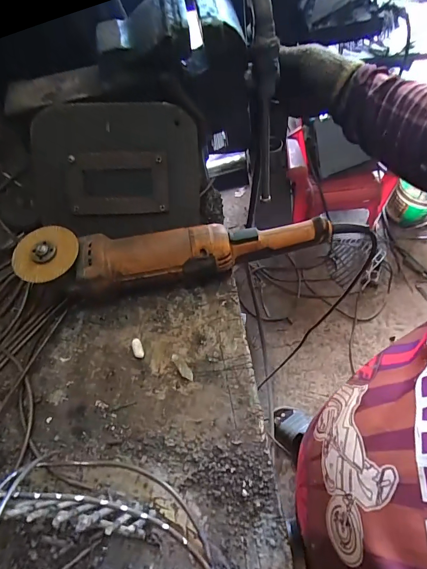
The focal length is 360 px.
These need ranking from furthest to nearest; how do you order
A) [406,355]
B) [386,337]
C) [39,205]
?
[386,337], [39,205], [406,355]

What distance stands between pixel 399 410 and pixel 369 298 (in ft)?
4.051

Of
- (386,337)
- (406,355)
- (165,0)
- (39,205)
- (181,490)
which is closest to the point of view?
(406,355)

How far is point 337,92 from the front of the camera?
1.581 ft

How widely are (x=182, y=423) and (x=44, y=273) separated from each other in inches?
8.97

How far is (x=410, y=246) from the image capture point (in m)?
1.456

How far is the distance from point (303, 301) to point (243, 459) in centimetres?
109.3

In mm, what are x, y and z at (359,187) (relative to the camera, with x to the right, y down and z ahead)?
(567, -376, 1385)

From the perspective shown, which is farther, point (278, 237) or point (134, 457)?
point (278, 237)

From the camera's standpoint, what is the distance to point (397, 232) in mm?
1542

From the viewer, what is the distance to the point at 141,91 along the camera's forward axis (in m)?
0.448

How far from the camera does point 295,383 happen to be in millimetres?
1272

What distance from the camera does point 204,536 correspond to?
1.122 ft

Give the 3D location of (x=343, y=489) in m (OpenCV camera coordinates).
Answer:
(0.095, 0.149, 0.260)

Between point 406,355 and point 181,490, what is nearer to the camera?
point 406,355

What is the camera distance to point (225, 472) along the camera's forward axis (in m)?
0.366

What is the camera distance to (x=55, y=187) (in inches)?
18.72

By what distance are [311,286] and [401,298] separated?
34.2 cm

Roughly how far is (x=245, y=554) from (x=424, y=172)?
1.431 ft

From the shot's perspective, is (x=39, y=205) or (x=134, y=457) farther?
(x=39, y=205)

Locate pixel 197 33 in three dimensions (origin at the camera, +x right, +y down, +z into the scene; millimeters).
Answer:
(-21, -320, 455)

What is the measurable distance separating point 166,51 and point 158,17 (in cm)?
3.3

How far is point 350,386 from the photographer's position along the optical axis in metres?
0.323
